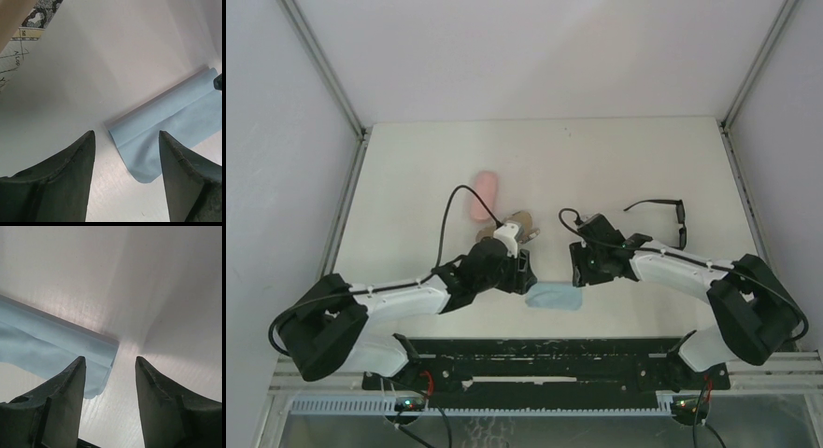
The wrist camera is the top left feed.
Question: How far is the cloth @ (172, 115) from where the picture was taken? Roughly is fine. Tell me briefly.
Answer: Roughly 8 in.

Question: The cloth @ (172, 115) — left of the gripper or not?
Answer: No

